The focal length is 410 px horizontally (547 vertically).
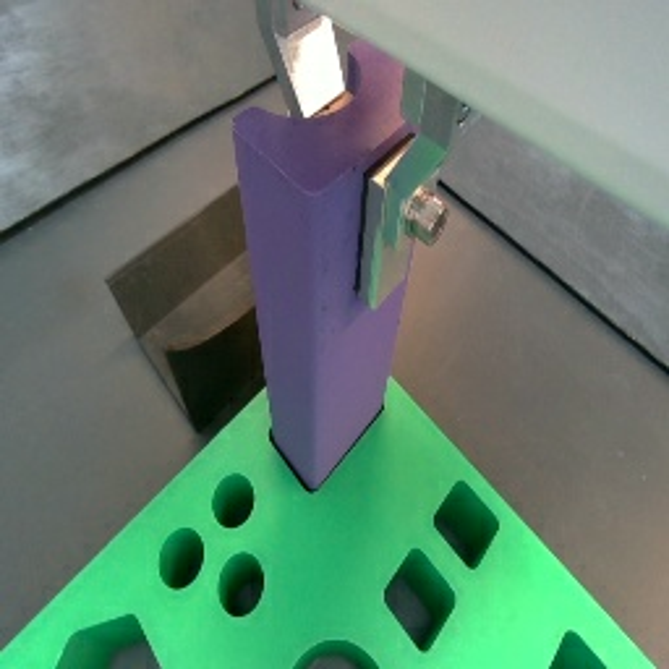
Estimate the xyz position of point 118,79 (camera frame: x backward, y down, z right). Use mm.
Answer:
(-390, -186, -200)

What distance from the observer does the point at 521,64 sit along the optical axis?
0.062 metres

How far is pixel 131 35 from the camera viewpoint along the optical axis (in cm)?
39.0

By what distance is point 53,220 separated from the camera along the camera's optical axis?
36.7cm

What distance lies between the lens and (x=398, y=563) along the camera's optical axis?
0.658 feet

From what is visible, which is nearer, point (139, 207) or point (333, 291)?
point (333, 291)

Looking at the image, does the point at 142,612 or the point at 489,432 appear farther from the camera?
the point at 489,432

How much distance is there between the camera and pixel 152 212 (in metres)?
0.377

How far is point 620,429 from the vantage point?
0.293 meters

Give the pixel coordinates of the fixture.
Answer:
(197, 327)

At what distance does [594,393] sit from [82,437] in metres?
0.370

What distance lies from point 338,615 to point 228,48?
17.36 inches

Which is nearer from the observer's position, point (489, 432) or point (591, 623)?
point (591, 623)

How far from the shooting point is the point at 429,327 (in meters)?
0.328

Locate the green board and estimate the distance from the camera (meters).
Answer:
[341,563], 0.200 meters

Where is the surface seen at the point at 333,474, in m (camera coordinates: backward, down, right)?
(-0.220, 0.055, 0.004)

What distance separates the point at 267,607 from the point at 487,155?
0.342 m

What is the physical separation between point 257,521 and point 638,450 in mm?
269

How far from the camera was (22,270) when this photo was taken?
1.113 ft
